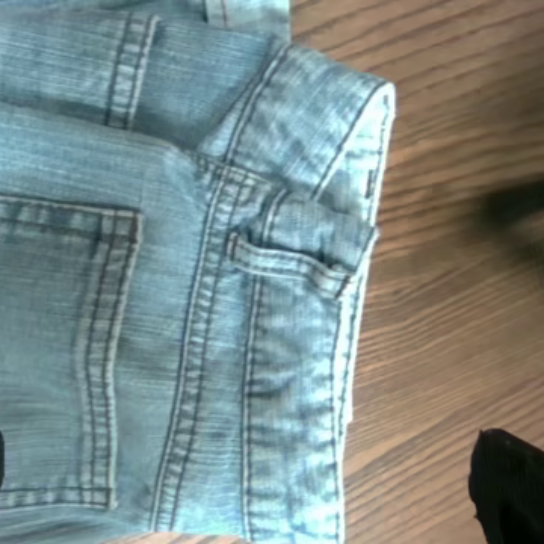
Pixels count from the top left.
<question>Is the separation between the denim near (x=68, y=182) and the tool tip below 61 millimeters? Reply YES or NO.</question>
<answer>NO</answer>
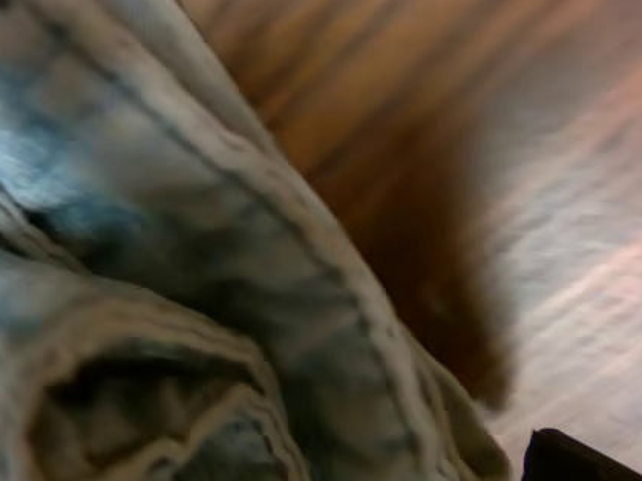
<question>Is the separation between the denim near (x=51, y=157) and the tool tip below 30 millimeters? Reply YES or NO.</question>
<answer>NO</answer>
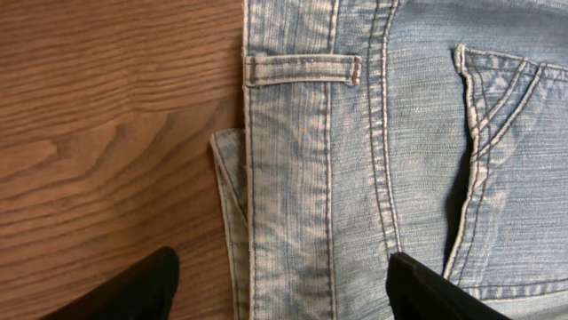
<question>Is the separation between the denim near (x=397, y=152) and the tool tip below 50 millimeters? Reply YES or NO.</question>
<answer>NO</answer>
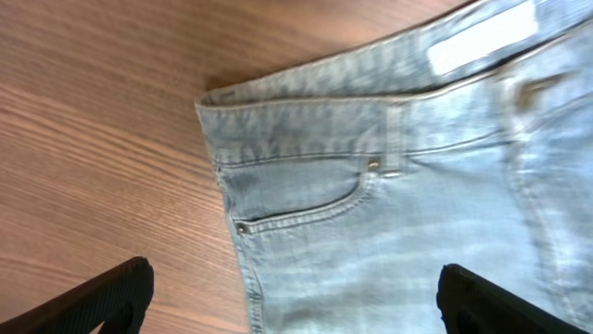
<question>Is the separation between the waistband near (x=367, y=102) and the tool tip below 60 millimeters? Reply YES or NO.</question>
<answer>NO</answer>
